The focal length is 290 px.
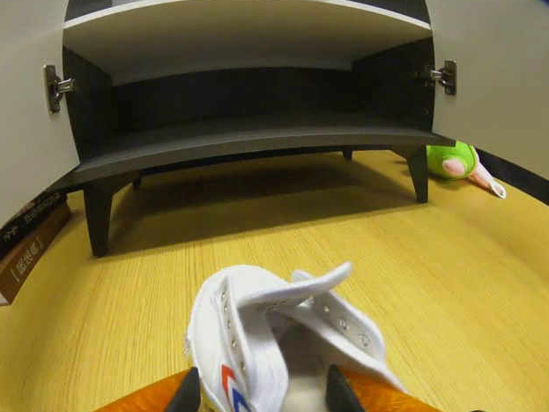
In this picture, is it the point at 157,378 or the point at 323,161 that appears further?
the point at 323,161

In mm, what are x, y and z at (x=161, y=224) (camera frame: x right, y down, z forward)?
(-152, 24, 358)

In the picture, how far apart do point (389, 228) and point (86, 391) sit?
0.349m

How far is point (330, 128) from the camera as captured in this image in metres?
0.314

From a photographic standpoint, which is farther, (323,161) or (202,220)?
(323,161)

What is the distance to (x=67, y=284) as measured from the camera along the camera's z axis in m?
0.242

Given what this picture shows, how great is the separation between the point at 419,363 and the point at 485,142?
0.269 meters

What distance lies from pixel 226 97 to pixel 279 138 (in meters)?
0.258

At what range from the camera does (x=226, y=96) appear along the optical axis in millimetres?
465

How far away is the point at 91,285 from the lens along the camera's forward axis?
0.796 feet

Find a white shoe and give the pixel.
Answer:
[273, 355]

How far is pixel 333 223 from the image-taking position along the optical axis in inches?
12.98

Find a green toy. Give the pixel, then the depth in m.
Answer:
[454,159], 0.412 m

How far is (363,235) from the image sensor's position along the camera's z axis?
301 mm

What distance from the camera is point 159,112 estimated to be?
0.443m

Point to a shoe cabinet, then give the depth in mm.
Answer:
(238, 138), 270 mm

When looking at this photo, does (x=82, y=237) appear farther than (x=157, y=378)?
Yes

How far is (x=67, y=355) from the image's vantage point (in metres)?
0.155

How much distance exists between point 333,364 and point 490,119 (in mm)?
316

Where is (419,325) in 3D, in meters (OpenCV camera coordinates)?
(0.112, 0.098, 0.175)
